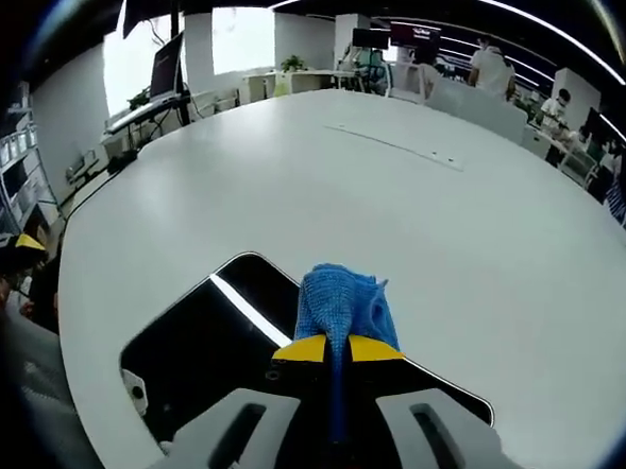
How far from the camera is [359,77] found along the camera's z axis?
324.0cm

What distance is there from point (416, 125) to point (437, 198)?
0.37 metres

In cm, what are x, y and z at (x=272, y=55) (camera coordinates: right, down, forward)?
(-102.0, -419.3, 391.9)

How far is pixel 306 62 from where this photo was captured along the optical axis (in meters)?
4.46

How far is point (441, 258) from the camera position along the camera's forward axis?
17.3 centimetres

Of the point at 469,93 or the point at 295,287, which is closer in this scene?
the point at 295,287

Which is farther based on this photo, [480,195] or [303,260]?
[480,195]

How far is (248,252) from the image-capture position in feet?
0.60

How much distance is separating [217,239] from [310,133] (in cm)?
31.1

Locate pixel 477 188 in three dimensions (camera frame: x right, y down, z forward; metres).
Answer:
(0.248, -0.071, 0.265)

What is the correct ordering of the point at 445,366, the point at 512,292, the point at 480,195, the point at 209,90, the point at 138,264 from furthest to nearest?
the point at 209,90, the point at 480,195, the point at 138,264, the point at 512,292, the point at 445,366

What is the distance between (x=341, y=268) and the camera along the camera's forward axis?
0.12 m

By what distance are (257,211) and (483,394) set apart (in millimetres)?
255

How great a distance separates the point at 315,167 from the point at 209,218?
6.11 inches

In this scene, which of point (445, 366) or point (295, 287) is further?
point (295, 287)

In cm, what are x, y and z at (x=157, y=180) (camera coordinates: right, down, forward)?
(-26.9, -9.2, 30.8)

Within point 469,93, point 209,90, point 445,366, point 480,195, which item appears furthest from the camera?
point 209,90

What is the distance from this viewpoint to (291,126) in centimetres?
45.3

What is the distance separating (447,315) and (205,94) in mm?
5114

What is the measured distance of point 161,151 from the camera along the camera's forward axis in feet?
1.42

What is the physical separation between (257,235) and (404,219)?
145mm

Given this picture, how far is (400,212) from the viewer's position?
22.1cm

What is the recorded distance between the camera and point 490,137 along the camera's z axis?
530 mm
